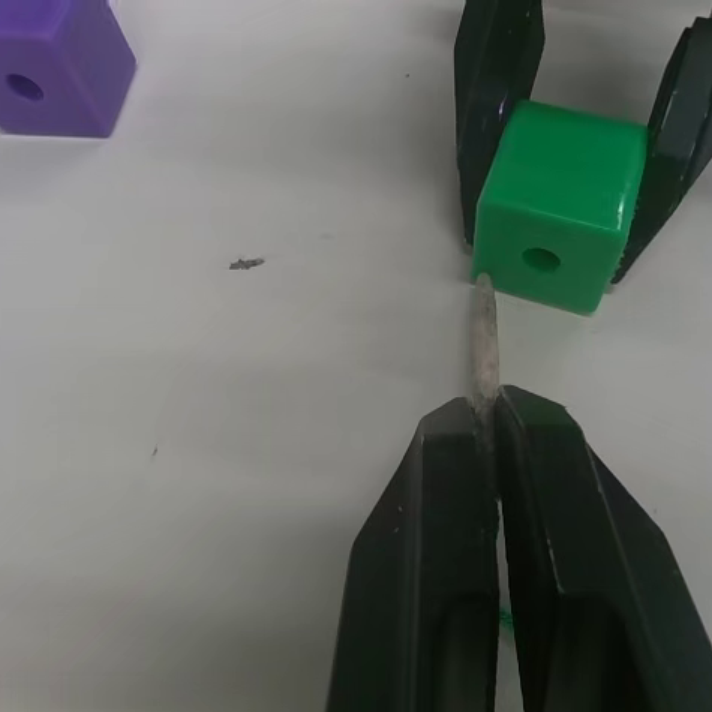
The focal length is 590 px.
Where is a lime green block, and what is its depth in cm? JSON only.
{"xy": [558, 201], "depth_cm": 10.8}
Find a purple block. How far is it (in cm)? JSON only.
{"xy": [48, 66], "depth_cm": 13.5}
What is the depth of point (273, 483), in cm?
11.0
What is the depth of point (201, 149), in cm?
15.1
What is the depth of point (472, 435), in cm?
7.9
